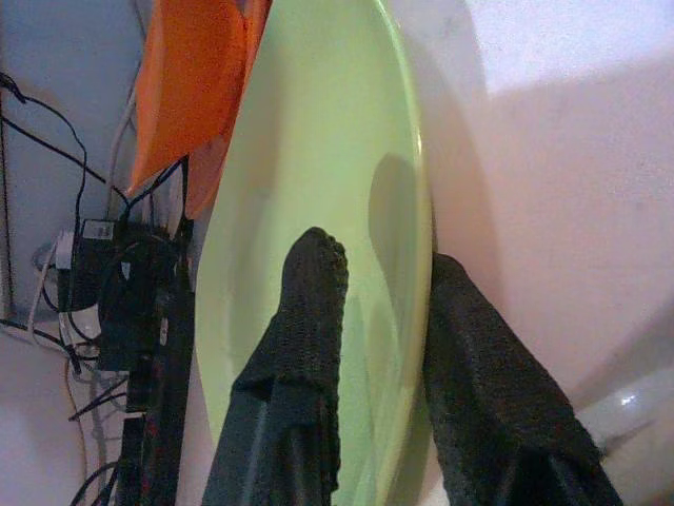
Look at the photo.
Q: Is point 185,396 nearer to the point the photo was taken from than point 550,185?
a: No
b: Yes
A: a
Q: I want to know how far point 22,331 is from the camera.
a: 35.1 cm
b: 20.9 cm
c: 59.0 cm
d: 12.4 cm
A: c
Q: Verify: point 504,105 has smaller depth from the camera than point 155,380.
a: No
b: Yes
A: b
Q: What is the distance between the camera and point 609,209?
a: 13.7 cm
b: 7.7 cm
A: b
